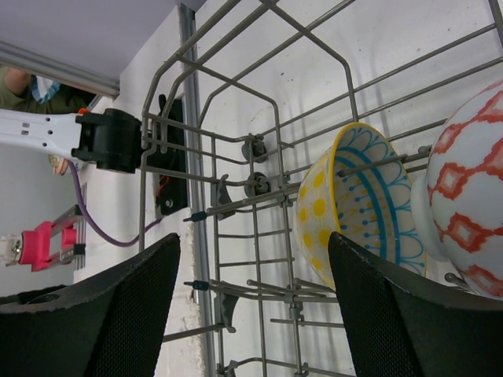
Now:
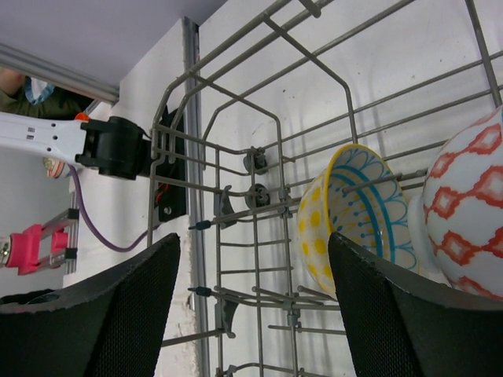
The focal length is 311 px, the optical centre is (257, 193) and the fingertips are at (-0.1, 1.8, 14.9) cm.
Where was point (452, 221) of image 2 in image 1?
[459, 201]
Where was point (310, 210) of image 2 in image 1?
[312, 198]
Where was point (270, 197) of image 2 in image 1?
[270, 185]
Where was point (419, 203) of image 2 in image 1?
[423, 183]
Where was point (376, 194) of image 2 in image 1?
[379, 177]
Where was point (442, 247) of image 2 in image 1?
[449, 233]
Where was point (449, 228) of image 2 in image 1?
[456, 209]
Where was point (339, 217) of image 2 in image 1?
[339, 203]
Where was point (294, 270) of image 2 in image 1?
[296, 261]
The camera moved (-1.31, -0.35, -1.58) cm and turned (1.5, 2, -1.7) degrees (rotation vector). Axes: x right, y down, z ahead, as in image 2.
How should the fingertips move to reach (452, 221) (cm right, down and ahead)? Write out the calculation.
In image 1: (459, 201)
Lens distortion: small
Corrected for the turn = (459, 201) rotated by (-1.5, -2, 1.7) degrees = (444, 215)
Parallax in x = 444 − 452 = -8 px, too small to triangulate
Depth by eye ≈ 12.9 cm
Right of the camera = (x − centre x) × depth / focal length = (452 − 257) × 12.9 / 311 = 8.1 cm
Down from the camera = (y − centre y) × depth / focal length = (221 − 193) × 12.9 / 311 = 1.2 cm
Offset = (right, down, depth) − fingertips = (8.1, 1.2, 12.9) − (-0.1, 1.8, 14.9) = (8.2, -0.6, -2.0) cm
Between the fingers? no
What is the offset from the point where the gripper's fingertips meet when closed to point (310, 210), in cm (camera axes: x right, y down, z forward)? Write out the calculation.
In image 1: (312, 198)
Lens distortion: small
Corrected for the turn = (312, 198) rotated by (-1.5, -2, 1.7) degrees = (301, 208)
Parallax in x = 301 − 310 = -9 px, too small to triangulate
Depth by eye ≈ 18.7 cm
Right of the camera = (x − centre x) × depth / focal length = (310 − 257) × 18.7 / 311 = 3.2 cm
Down from the camera = (y − centre y) × depth / focal length = (210 − 193) × 18.7 / 311 = 1.0 cm
Offset = (right, down, depth) − fingertips = (3.2, 1.0, 18.7) − (-0.1, 1.8, 14.9) = (3.3, -0.8, 3.8) cm
Between the fingers? no
